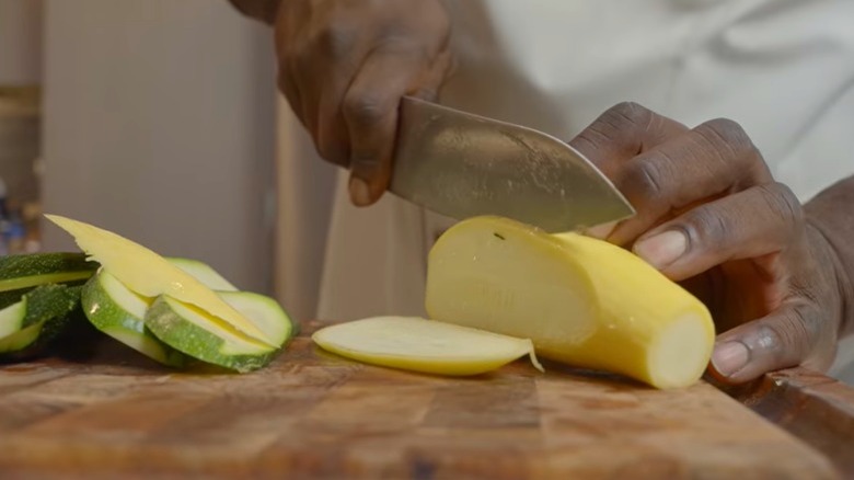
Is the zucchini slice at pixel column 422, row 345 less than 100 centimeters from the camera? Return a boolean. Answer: True
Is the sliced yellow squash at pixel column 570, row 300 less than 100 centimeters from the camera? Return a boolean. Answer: True
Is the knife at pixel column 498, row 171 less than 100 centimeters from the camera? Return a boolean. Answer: True
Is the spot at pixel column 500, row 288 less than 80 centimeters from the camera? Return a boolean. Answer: True
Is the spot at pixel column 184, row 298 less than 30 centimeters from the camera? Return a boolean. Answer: False
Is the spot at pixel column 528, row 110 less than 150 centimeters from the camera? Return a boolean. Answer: True
